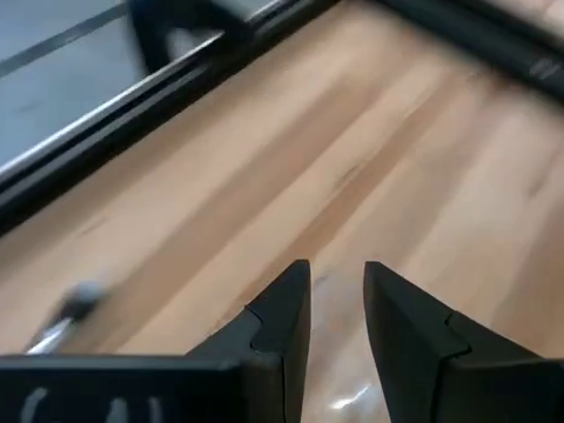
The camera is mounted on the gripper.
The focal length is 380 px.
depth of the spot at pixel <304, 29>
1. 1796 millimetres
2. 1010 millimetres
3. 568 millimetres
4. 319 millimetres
4
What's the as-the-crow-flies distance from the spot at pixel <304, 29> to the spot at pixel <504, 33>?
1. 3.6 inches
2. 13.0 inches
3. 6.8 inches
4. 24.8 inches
3
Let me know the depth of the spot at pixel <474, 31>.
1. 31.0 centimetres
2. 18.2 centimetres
1
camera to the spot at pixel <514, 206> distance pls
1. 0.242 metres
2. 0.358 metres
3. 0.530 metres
1
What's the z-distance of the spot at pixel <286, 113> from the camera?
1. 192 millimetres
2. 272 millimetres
2
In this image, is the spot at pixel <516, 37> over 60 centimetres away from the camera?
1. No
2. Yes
1
